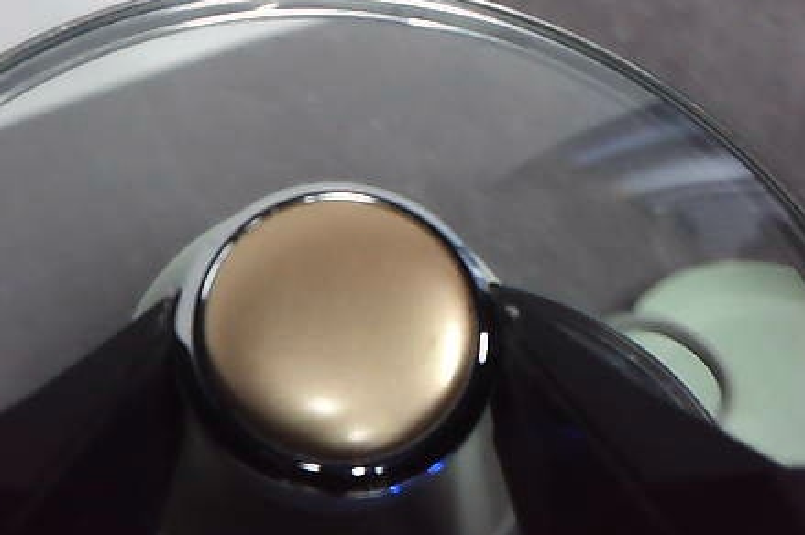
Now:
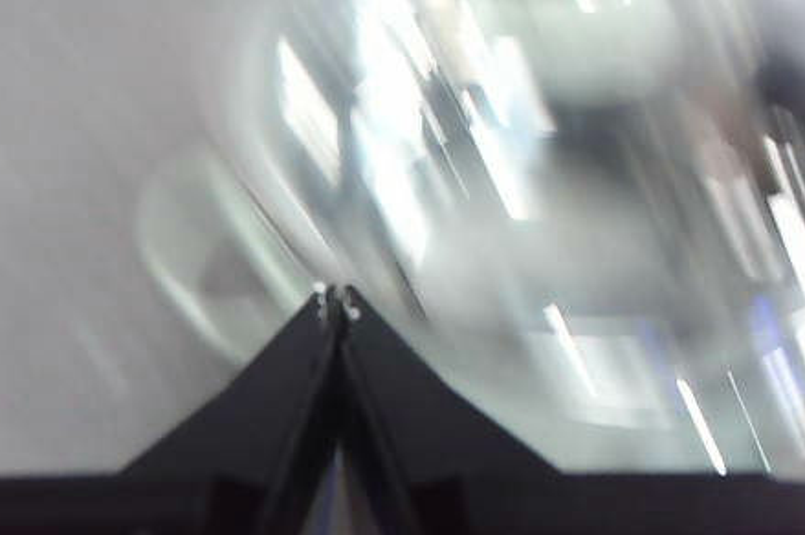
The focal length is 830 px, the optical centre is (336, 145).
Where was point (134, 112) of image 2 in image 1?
hidden
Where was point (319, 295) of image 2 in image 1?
on the gripper
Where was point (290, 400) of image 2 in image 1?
on the gripper
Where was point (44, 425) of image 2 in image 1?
out of view
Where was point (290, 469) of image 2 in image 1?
on the gripper
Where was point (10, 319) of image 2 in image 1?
out of view
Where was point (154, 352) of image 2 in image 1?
out of view
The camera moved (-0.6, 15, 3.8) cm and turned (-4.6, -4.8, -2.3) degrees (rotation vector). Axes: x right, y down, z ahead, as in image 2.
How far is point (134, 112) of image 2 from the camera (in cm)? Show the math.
Same point in image 1: hidden, so can't triangulate
Depth by eye ≈ 51.9 cm
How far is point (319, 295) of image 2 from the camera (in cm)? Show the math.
Same point in image 1: it moves with the camera, so can't triangulate
Depth by eye ≈ 13.0 cm
